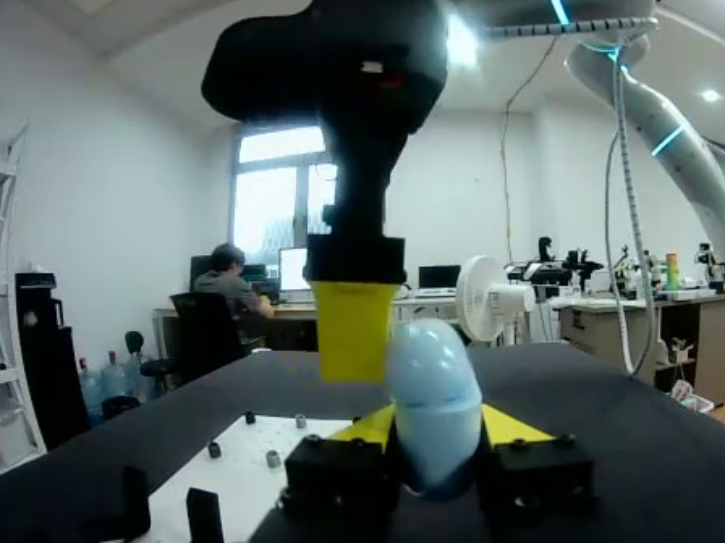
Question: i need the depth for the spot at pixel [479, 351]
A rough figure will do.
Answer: Depth: 0.6 m.

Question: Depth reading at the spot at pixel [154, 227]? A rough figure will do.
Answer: 2.4 m.

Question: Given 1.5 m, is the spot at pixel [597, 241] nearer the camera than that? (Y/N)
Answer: N.

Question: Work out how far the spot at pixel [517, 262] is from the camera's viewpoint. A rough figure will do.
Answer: The depth is 2.6 m.

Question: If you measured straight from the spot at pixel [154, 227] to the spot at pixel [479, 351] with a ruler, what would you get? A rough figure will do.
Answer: Around 2.7 m.

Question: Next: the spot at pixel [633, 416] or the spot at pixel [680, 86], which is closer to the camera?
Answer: The spot at pixel [633, 416] is closest.

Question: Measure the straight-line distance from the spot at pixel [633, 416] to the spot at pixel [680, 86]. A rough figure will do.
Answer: Around 3.1 m, point to point.

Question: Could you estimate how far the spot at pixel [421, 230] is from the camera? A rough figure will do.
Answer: Around 2.8 m.

